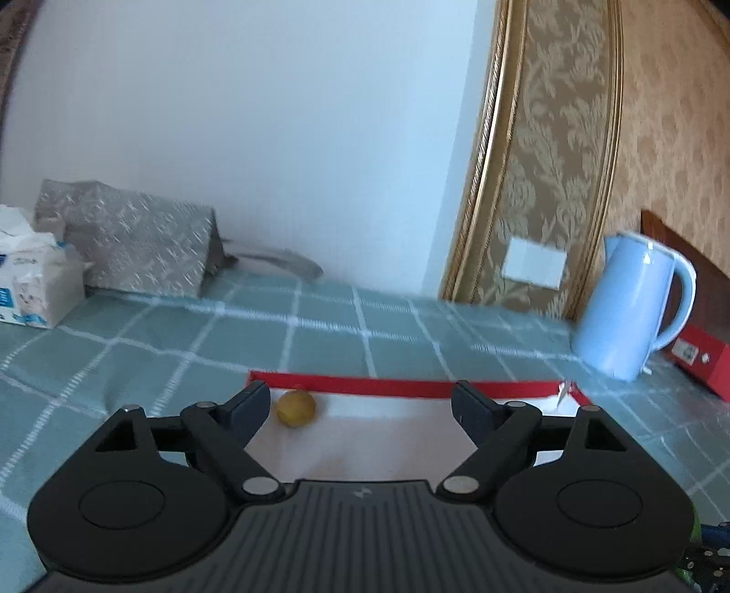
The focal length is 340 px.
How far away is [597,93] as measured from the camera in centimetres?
56.5

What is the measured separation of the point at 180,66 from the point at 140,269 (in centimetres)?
50.0

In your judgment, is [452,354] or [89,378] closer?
[89,378]

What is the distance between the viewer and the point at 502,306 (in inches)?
28.49

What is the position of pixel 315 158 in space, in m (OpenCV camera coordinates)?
(-0.094, -0.293, 0.643)

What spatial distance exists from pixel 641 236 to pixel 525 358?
28.9 centimetres

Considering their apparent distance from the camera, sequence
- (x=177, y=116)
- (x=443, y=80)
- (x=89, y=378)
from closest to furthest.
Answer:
(x=89, y=378), (x=177, y=116), (x=443, y=80)

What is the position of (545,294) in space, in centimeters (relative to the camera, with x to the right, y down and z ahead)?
(43.7, -2.2, 73.1)

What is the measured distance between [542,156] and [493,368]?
50.3 cm

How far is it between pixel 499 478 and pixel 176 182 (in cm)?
75.3

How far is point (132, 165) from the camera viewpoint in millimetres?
579

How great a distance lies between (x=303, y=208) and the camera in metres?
0.676

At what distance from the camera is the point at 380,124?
63.5cm

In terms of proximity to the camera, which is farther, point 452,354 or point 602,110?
point 602,110

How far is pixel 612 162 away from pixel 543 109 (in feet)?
0.822

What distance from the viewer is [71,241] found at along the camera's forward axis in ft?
1.042

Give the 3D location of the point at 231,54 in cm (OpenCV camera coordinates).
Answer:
(-27.2, -52.0, 53.3)

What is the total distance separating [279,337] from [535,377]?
327 mm

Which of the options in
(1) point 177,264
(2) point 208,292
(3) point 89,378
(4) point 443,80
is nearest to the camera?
(3) point 89,378

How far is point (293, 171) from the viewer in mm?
647

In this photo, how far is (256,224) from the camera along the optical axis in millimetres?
673

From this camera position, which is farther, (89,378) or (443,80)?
(443,80)

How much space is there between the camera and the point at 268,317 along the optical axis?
0.405 metres
